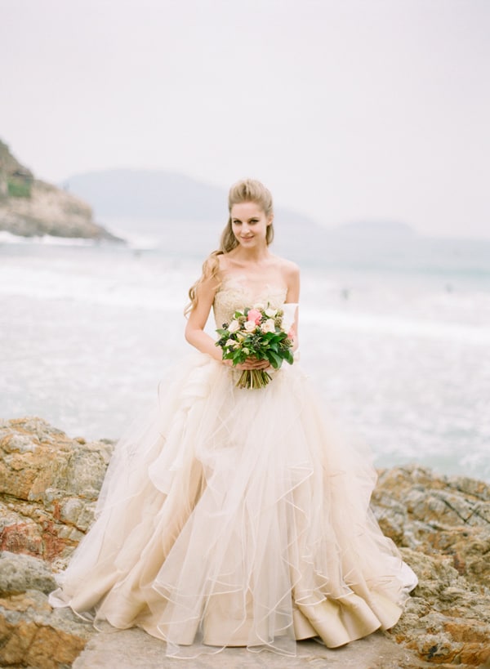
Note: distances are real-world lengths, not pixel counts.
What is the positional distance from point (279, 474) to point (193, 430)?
38 cm

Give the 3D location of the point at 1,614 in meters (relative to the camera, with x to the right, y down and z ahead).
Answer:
(-0.84, 0.97, 2.25)

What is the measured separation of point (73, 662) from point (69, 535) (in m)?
1.00

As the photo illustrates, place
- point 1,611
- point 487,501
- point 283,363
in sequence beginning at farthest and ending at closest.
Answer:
1. point 487,501
2. point 283,363
3. point 1,611

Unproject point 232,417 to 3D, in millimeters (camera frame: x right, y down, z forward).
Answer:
(-50, 325, 2562)

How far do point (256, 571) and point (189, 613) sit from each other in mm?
279

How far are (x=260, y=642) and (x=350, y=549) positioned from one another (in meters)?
0.49

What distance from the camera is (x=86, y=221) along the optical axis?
30.8m

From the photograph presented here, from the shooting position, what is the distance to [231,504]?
93.8 inches

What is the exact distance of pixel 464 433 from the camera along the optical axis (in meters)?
7.34

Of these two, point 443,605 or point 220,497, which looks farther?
point 443,605

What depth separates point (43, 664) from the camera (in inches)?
85.9

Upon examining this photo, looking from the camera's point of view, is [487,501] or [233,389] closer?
[233,389]

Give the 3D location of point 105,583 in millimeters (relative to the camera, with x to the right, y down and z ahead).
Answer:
(-534, 954, 2494)

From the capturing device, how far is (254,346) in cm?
244

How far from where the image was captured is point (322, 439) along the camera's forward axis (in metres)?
2.67

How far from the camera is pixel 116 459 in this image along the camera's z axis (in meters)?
2.72

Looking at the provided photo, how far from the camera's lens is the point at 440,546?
3.70 m

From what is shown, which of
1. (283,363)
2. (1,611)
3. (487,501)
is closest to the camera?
(1,611)

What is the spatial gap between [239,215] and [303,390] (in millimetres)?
775

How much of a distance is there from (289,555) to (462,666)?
686 millimetres

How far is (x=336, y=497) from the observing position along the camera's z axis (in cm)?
259
